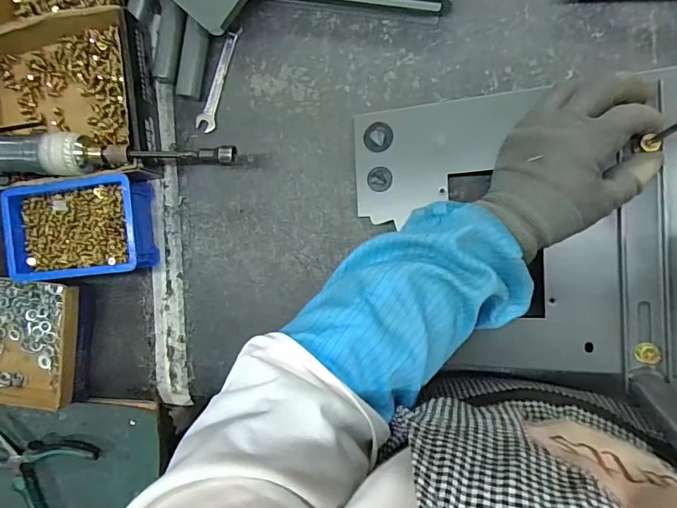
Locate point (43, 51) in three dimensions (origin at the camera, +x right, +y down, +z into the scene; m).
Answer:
(-0.340, -0.234, 0.497)

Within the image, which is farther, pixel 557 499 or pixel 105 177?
pixel 105 177

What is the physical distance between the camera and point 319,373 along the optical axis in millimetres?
273

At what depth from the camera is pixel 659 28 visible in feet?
1.401

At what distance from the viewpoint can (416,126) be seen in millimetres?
426

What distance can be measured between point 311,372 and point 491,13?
0.383 m

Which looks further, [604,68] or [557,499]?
[604,68]

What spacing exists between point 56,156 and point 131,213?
0.085 m

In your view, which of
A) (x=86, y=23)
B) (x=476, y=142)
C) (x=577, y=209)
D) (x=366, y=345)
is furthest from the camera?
(x=86, y=23)

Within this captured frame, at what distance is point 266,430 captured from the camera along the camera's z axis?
225mm

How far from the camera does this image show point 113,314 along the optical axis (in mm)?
487

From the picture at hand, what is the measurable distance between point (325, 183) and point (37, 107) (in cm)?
34.8

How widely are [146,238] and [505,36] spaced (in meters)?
0.418

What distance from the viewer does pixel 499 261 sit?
0.317m

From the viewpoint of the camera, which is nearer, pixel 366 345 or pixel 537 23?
pixel 366 345

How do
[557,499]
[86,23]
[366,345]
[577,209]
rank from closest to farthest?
1. [557,499]
2. [366,345]
3. [577,209]
4. [86,23]

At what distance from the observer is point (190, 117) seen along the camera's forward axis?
47.8cm

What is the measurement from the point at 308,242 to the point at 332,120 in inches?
5.02

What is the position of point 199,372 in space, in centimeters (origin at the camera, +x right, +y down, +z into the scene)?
(-15.0, 12.8, 47.6)

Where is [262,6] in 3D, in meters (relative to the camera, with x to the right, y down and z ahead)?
(-0.080, -0.260, 0.468)

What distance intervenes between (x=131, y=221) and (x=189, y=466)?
0.300 metres

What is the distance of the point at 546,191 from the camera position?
0.337 meters

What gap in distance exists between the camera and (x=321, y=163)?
0.465m
